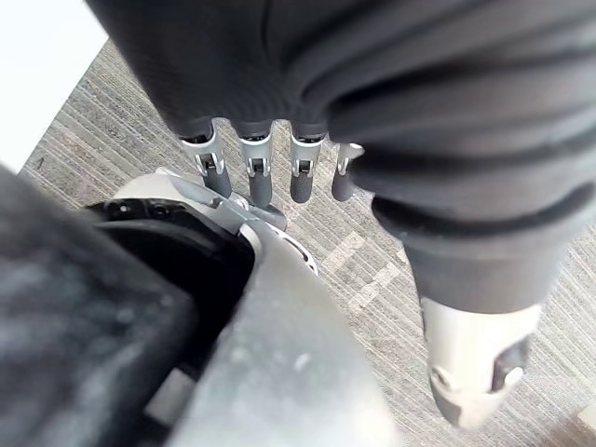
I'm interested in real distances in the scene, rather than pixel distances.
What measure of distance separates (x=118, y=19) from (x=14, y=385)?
0.080m

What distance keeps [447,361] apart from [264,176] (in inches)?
6.27

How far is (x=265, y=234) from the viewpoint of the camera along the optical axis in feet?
0.440

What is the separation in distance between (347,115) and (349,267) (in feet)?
2.109

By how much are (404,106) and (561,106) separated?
2.6cm

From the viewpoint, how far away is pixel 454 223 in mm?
63

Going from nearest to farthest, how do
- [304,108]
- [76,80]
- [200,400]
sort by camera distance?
[200,400] → [304,108] → [76,80]

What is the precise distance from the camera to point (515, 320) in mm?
75

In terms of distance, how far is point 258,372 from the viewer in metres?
0.065

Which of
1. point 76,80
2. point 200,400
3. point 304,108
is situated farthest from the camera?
point 76,80

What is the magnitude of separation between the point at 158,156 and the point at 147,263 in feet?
2.093

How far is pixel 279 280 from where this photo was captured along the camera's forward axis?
0.098 m

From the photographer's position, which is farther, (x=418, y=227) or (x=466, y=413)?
(x=466, y=413)

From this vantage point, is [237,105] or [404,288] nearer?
[237,105]

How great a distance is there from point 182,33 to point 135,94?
0.685 m

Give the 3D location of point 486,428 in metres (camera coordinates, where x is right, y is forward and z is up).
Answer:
(0.536, 0.836, -0.586)

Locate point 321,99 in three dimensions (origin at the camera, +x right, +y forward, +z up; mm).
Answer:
(4, 70, 33)

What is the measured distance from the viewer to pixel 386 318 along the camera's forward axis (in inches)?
28.71

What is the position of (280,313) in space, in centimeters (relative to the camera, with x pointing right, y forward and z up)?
(-0.8, 8.4, -2.4)

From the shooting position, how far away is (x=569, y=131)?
0.052 metres

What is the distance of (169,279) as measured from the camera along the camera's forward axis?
96mm

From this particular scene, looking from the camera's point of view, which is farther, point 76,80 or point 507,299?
point 76,80

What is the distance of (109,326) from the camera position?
0.057 m
